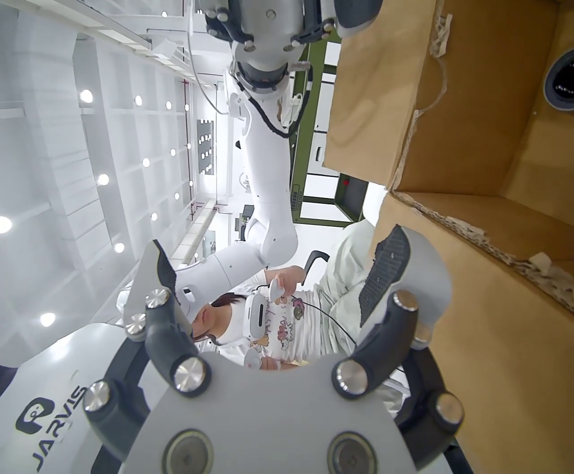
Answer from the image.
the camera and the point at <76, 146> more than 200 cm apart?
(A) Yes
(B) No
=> A
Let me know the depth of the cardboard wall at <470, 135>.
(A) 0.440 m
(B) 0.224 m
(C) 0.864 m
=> B
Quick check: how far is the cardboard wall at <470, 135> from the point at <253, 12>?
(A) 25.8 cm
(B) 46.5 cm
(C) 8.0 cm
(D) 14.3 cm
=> A
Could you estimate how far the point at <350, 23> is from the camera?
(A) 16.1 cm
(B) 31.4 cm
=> A
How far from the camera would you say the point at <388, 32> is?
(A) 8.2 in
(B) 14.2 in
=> A
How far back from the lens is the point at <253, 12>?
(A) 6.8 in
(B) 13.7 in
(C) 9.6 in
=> A
